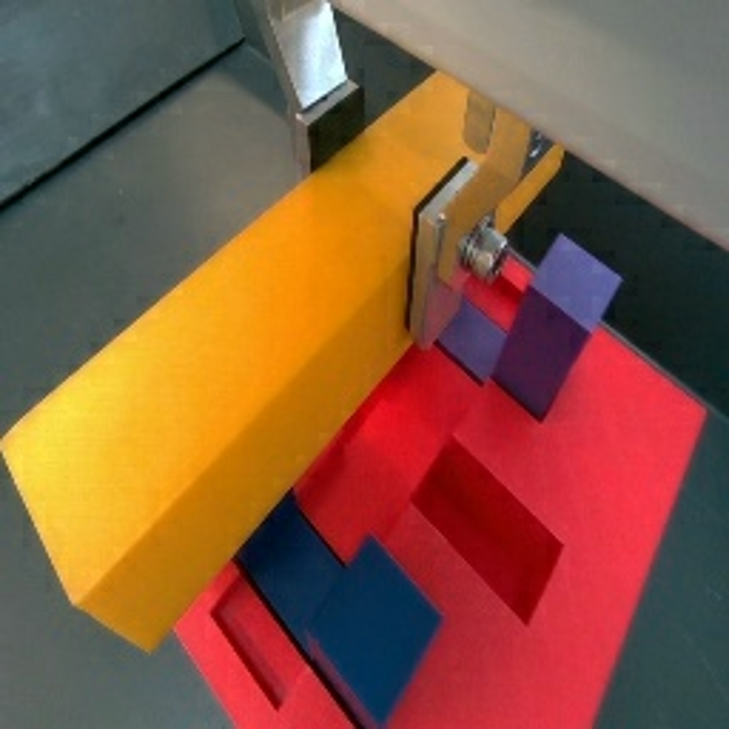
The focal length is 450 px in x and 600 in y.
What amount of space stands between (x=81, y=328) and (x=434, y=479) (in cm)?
24.8

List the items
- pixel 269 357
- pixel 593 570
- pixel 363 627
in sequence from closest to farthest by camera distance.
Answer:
1. pixel 269 357
2. pixel 363 627
3. pixel 593 570

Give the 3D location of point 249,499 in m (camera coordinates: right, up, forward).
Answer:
(-0.025, -0.024, 0.105)

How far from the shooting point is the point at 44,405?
0.304 ft

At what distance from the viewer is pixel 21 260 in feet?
1.07

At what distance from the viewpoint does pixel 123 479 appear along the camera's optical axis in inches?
3.36

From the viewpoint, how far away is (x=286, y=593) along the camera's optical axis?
0.645ft

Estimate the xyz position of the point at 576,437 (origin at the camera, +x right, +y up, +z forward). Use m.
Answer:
(0.110, -0.027, 0.221)

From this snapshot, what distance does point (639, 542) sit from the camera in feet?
0.66

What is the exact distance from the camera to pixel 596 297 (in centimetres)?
18.7

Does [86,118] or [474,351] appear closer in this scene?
[474,351]

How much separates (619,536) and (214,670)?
18.1cm

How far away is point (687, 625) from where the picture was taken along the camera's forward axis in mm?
238

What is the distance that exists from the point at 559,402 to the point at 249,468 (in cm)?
18.3

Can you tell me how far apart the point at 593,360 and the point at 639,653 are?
11.8 centimetres

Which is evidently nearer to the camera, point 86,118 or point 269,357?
point 269,357

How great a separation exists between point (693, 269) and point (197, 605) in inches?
12.18

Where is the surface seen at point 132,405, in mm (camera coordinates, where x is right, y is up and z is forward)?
(-47, -7, 93)

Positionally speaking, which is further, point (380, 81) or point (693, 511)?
point (380, 81)

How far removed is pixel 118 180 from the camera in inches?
14.32

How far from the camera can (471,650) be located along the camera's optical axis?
18.0 centimetres

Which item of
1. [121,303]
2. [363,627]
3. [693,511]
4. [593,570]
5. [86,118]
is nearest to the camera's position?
[363,627]

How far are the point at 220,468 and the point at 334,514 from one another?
129mm
